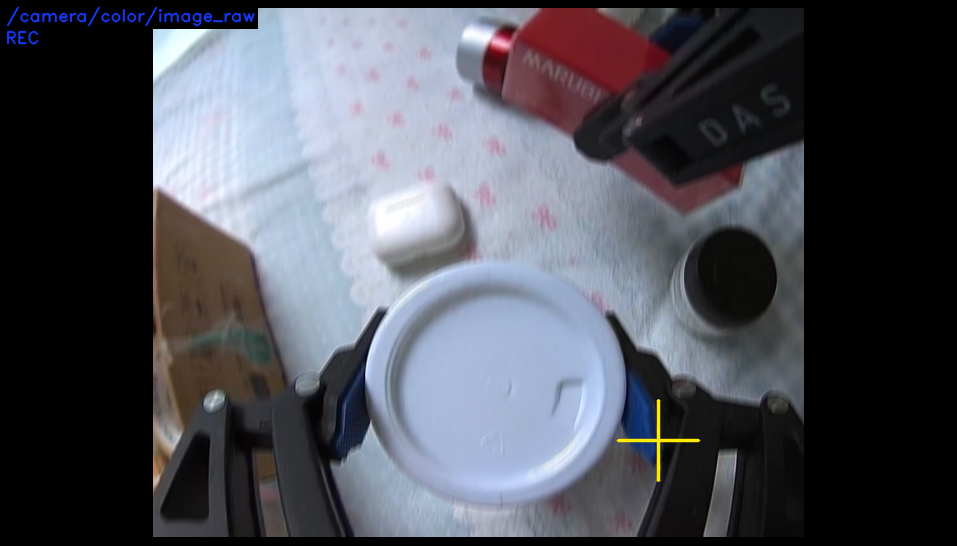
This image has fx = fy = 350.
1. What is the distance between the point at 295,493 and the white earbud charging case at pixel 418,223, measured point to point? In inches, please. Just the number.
5.8
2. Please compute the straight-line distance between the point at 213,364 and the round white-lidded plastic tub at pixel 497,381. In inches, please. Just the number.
5.7
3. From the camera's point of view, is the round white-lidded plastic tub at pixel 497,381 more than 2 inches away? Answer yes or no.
yes
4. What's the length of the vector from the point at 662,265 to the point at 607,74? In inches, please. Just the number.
4.4
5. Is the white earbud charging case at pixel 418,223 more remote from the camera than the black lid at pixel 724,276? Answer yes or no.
yes
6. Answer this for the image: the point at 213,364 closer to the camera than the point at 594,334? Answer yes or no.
no
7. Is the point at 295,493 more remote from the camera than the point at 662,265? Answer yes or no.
no
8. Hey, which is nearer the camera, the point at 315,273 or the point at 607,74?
point at 607,74
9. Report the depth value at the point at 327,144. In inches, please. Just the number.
8.8
